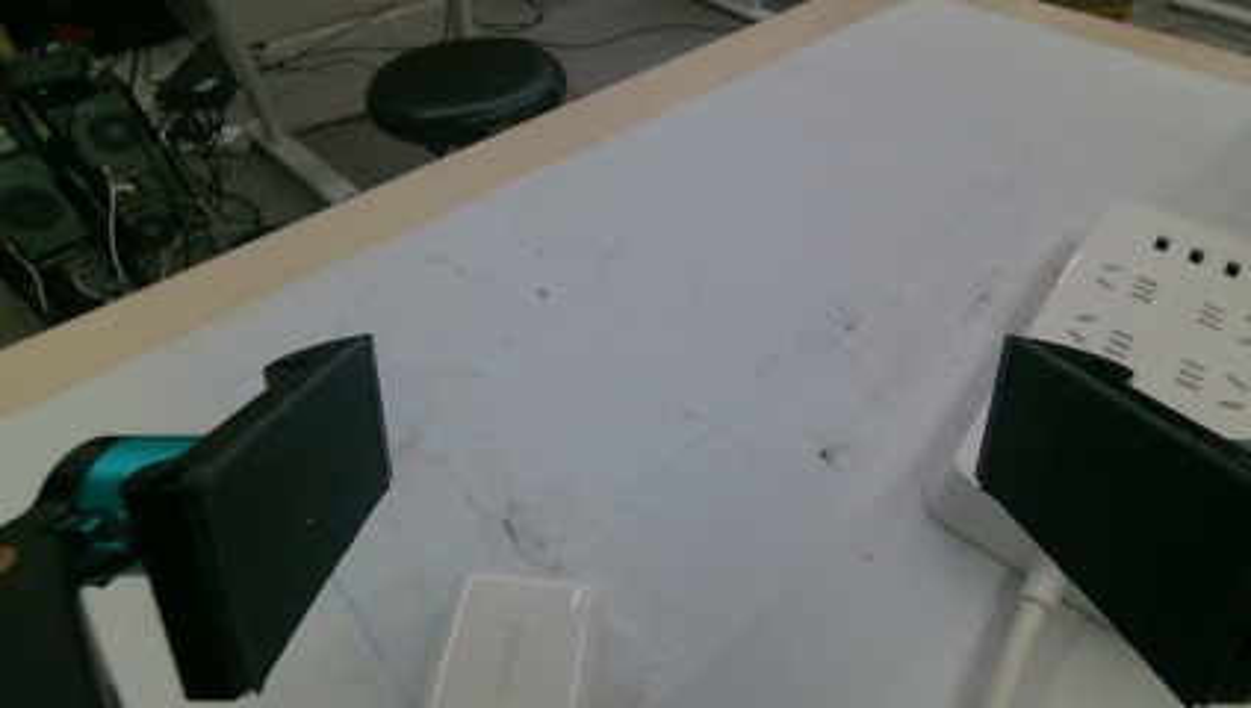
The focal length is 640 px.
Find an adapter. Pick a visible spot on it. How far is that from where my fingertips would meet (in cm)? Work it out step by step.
Where the fingertips would meet: at (680, 396), depth ≈ 11.4 cm
Adapter: at (517, 644), depth ≈ 18.4 cm
Ahead = object depth − fingertip depth = 18.4 − 11.4 = 7.0 cm
Right of the fingertips ≈ -4.1 cm
Down from the fingertips ≈ 7.6 cm
Distance = √(ahead² + right² + down²) = √(7.0² + (-4.1)² + 7.6²) = 11.1 cm
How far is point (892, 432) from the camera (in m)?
0.266
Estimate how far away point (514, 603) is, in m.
0.191
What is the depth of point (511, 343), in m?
0.300
